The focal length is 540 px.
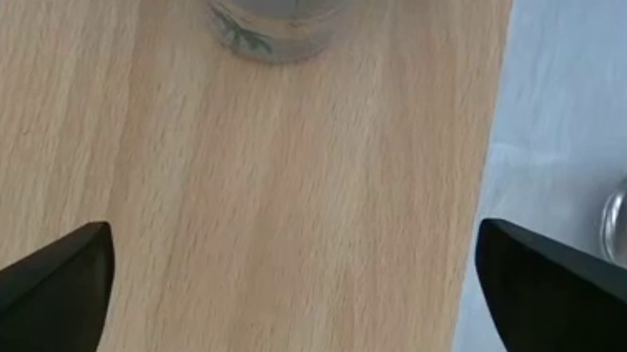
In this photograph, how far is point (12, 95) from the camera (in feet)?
0.605

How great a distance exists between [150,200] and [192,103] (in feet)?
0.126

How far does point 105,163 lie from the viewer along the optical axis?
0.618 ft

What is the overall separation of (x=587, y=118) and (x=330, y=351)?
170 mm

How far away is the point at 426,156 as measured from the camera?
20.9cm

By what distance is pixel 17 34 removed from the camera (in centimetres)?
18.7

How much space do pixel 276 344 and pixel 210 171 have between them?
6.6 cm

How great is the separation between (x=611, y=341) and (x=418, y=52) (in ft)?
0.491

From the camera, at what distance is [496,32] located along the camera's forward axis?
0.712 feet

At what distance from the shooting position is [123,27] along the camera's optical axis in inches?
7.66

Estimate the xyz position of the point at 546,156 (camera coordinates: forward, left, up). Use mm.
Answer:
(267, -107, 9)

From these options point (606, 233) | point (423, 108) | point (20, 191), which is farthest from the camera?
point (606, 233)

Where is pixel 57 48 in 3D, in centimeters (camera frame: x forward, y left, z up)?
(18.9, 9.4, 4.7)

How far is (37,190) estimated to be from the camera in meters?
0.182

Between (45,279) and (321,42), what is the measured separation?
135mm

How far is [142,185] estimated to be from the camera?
190 millimetres

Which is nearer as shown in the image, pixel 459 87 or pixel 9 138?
pixel 9 138

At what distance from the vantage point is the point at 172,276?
18.9cm

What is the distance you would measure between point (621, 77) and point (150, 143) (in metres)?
0.226

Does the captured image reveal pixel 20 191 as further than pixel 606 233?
No

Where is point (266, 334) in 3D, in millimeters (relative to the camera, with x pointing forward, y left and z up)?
(193, 17, -56)

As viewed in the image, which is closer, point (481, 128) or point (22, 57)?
point (22, 57)

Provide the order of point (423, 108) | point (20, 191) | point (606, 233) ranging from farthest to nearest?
point (606, 233) > point (423, 108) > point (20, 191)
